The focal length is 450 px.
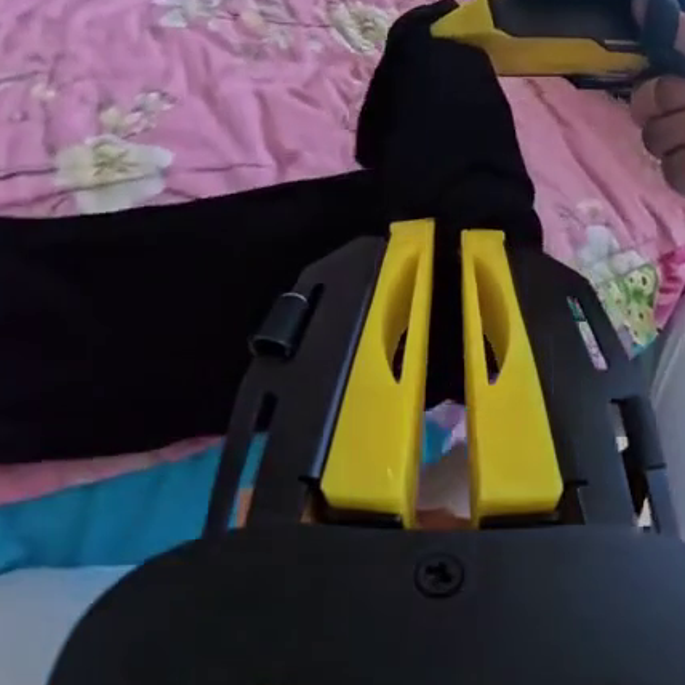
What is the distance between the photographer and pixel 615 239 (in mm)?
497

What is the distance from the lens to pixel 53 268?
0.315 m

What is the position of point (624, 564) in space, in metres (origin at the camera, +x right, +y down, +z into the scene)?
(0.034, 0.031, 0.049)

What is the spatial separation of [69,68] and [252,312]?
14.80 inches

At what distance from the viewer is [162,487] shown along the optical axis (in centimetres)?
33.1

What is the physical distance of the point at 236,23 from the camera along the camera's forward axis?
1.738ft

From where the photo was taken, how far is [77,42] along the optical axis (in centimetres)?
43.4

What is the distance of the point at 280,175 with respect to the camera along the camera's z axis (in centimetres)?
42.7

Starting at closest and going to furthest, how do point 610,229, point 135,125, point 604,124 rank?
point 135,125, point 610,229, point 604,124

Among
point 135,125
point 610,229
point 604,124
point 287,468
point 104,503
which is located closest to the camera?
point 287,468

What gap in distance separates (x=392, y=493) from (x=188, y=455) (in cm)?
30.0

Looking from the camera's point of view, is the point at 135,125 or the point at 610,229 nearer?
the point at 135,125

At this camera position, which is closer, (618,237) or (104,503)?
(104,503)

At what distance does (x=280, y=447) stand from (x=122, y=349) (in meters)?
0.281

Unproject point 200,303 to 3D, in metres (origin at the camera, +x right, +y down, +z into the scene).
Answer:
(-0.108, -0.026, 0.342)

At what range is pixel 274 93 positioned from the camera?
48.1 centimetres

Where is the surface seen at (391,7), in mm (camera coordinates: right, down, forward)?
(59, -574, 637)

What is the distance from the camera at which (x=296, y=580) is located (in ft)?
0.189

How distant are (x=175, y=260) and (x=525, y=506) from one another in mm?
336

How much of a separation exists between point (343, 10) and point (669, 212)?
623mm

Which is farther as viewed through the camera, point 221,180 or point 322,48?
point 322,48

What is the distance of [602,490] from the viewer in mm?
62
